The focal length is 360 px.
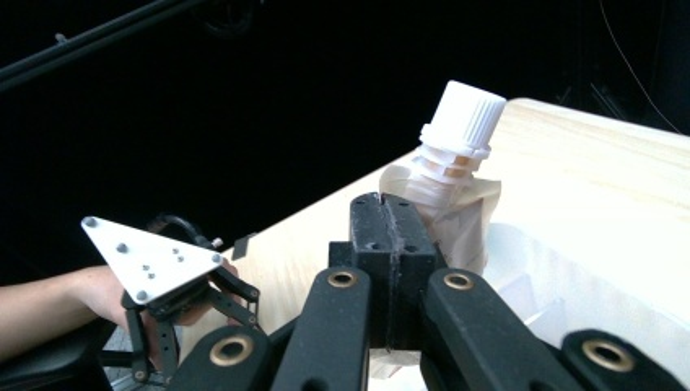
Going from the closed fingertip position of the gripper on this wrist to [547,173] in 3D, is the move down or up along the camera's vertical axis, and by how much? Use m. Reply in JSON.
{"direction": "up", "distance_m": 0.032}

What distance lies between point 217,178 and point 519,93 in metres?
1.080

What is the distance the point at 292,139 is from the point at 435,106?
19.24 inches

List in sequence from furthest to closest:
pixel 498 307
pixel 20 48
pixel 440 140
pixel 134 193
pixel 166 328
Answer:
pixel 134 193
pixel 20 48
pixel 166 328
pixel 440 140
pixel 498 307

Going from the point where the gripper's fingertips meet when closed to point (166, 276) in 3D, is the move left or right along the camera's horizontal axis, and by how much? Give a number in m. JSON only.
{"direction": "left", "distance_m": 0.134}

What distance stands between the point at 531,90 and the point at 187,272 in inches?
53.54

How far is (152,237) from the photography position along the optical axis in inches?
9.95

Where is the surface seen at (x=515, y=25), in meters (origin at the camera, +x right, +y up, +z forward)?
(0.548, 0.547, 1.130)

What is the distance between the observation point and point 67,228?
1.023 m

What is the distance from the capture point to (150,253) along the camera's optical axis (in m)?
0.249

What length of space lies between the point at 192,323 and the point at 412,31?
39.52 inches

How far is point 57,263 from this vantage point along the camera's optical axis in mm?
1064

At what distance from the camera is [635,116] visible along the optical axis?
1.209 metres

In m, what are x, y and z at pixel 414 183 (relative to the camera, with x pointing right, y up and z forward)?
(0.023, 0.004, 0.116)

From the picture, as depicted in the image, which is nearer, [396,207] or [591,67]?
[396,207]

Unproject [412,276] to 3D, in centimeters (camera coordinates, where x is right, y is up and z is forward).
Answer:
(1.5, -1.8, 7.8)

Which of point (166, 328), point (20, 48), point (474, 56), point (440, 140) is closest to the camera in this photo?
point (440, 140)

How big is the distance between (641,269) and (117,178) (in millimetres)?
1131

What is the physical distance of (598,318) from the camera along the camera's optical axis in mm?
205

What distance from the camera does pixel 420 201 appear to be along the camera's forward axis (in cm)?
11.6

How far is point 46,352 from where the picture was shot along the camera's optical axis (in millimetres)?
368

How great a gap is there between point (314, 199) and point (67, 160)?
69.7cm

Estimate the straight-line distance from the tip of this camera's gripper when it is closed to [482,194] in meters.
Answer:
0.042

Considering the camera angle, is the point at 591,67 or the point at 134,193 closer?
the point at 134,193

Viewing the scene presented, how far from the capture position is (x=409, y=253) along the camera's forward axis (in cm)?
7.7

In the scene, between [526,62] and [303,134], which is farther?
[526,62]

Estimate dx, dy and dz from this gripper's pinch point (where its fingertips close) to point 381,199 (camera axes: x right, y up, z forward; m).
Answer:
(0.004, 0.005, 0.006)
